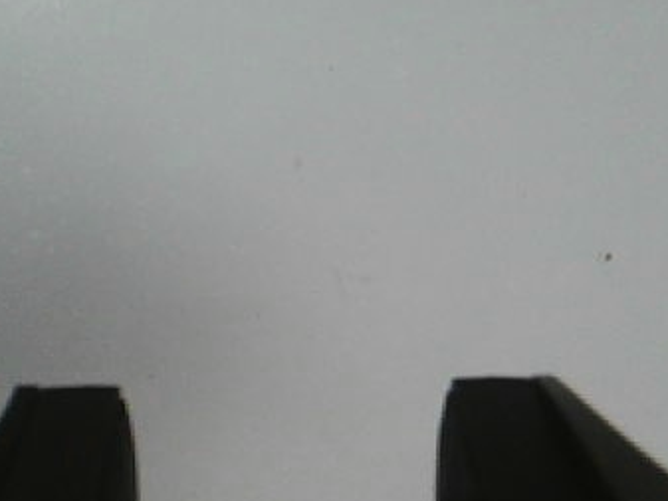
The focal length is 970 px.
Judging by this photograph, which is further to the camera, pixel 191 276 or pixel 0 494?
pixel 191 276

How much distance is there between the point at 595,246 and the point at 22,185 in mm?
262

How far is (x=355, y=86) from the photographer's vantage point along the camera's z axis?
0.463m

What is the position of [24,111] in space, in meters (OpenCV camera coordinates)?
(-0.139, -0.062, 0.428)

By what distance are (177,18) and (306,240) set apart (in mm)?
124

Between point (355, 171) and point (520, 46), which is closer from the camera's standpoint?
point (355, 171)

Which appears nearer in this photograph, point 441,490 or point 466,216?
point 441,490

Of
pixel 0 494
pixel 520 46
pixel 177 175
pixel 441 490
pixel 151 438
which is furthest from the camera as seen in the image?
pixel 520 46

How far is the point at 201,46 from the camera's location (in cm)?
45.3

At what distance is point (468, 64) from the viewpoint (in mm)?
478

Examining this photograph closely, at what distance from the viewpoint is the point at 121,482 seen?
0.103 meters

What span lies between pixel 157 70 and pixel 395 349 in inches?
6.60

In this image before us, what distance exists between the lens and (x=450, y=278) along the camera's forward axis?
44.6 cm

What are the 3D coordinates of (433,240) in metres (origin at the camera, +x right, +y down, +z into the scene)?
(0.045, -0.005, 0.449)

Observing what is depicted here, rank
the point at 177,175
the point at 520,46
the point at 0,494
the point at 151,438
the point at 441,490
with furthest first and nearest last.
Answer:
the point at 520,46 → the point at 177,175 → the point at 151,438 → the point at 441,490 → the point at 0,494

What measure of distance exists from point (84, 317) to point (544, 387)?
32.5 centimetres

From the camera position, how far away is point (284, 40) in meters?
0.463

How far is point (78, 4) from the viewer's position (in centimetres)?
44.8

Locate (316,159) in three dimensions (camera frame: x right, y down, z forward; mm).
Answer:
(-8, -42, 449)

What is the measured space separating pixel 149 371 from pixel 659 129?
0.893ft

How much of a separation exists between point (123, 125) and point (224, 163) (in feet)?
0.161

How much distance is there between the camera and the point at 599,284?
459mm

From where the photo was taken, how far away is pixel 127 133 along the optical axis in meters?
0.435
